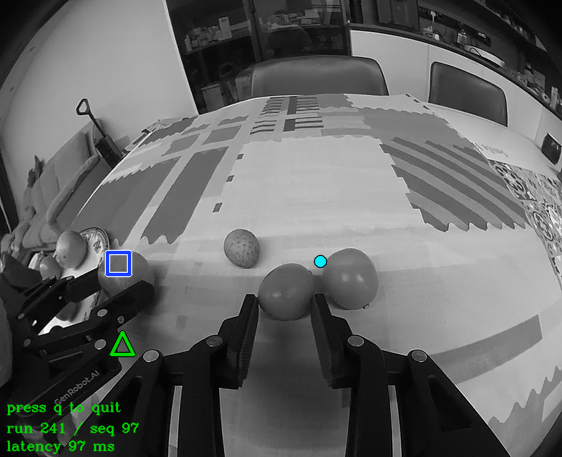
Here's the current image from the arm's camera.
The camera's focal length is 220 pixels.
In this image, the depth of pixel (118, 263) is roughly 121 millimeters.
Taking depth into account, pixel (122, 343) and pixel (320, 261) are 174 millimeters apart.
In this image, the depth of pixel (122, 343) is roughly 126 millimeters.
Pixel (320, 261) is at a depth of 152 millimeters.
